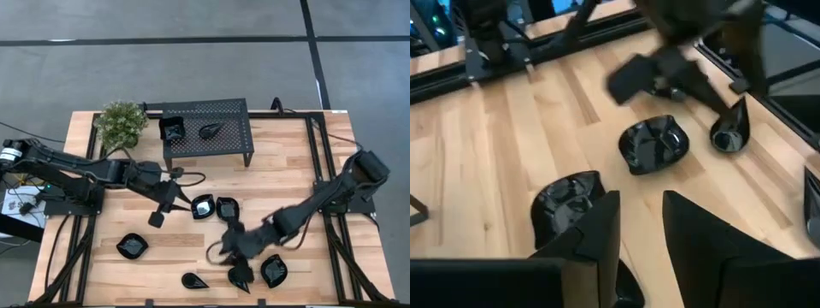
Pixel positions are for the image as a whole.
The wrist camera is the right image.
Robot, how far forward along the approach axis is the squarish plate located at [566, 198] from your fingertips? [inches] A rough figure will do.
The fingertips would come level with the squarish plate located at [566, 198] after a forward move of 7 in.
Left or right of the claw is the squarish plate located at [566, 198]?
The lateral correction needed for the squarish plate located at [566, 198] is to the left.
